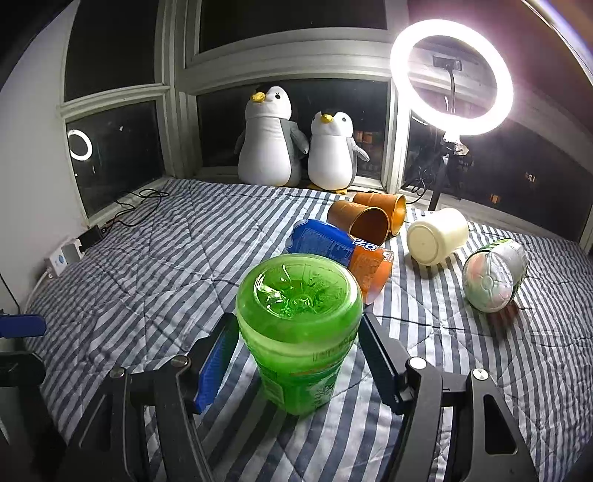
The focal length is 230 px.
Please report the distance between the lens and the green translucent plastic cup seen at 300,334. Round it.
9 centimeters
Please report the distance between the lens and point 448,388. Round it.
6 centimeters
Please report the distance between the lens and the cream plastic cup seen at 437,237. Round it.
28 centimeters
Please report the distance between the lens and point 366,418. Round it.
15 centimeters
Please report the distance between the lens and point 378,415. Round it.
15 centimeters
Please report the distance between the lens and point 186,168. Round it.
77 centimeters
